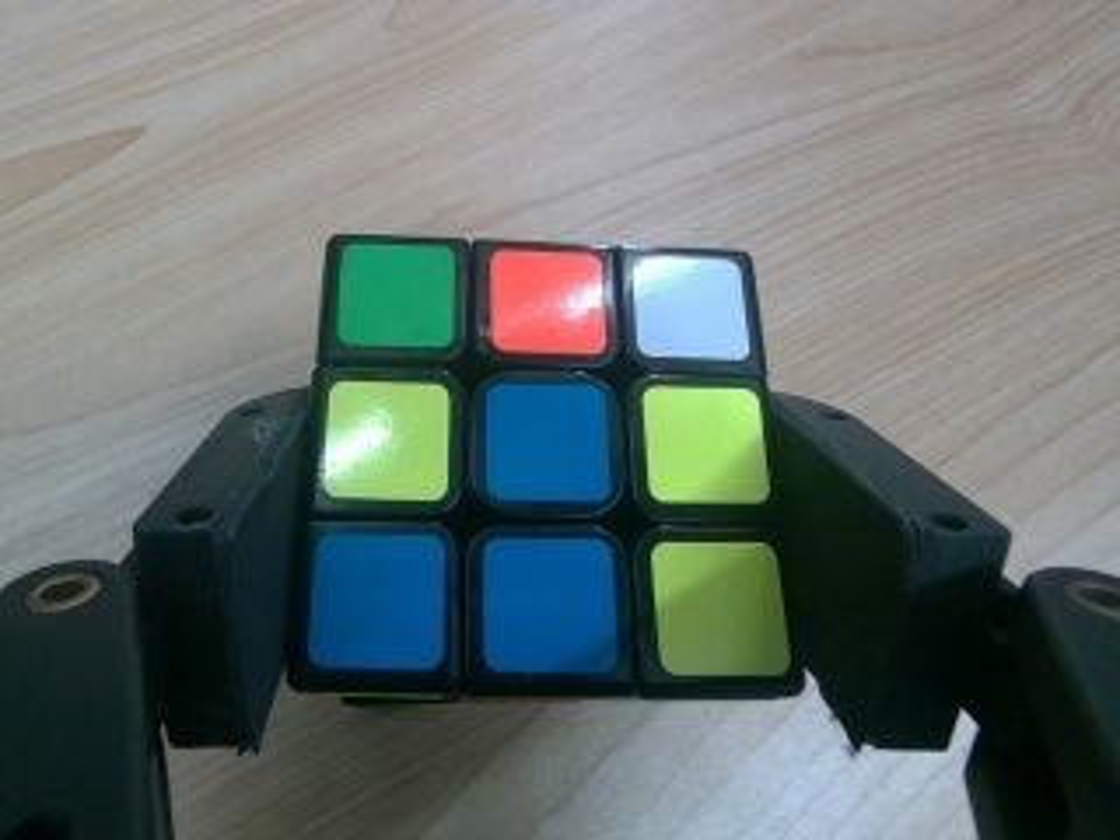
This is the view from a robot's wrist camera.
<question>How much jaw opening does the black-framed puzzle cube require?</question>
<answer>A gripper closing on the black-framed puzzle cube needs an opening of about 5.3 centimeters.</answer>
<question>What distance separates the black-framed puzzle cube from the camera?</question>
<answer>Along the camera's viewing axis, the black-framed puzzle cube is 8.7 centimeters out.</answer>
